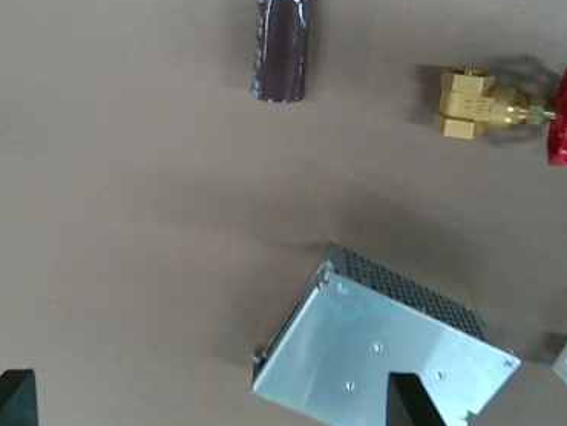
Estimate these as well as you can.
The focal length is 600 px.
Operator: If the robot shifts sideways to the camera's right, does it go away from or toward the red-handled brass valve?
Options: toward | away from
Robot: toward
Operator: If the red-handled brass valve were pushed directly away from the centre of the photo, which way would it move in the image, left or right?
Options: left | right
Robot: right
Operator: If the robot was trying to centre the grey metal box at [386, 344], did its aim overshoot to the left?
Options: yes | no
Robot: yes
